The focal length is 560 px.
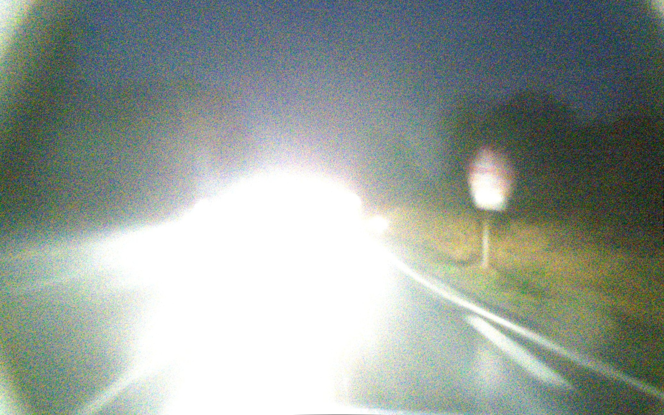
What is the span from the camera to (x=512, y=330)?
7468 millimetres

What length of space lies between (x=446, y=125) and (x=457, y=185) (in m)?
1.45

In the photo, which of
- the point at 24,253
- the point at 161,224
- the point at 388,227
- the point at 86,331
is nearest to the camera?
the point at 86,331

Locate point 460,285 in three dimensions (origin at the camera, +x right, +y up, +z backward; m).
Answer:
(2.59, -1.62, -11.77)

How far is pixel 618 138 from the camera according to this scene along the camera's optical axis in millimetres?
13417

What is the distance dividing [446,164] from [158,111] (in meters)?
41.3

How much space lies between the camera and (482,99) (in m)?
13.6

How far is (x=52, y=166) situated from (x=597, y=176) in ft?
77.7

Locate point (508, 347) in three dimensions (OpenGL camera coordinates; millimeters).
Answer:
(1943, -1546, -6342)

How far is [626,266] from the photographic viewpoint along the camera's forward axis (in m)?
11.9

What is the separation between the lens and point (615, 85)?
13.2 meters

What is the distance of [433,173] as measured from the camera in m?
13.9

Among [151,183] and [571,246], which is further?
[151,183]

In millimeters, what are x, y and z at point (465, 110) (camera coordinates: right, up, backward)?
(3180, 2204, -13848)

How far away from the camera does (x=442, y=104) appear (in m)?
13.8

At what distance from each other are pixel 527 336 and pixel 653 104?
7.81 metres

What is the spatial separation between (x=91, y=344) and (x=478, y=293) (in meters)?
7.01

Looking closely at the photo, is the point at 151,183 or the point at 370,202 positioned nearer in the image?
the point at 151,183

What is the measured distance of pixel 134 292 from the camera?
32.2 ft

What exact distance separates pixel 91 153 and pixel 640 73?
93.8 feet

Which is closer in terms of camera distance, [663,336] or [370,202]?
[663,336]

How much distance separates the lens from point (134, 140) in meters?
43.5

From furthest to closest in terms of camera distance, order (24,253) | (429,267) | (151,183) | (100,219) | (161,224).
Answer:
1. (151,183)
2. (161,224)
3. (100,219)
4. (24,253)
5. (429,267)
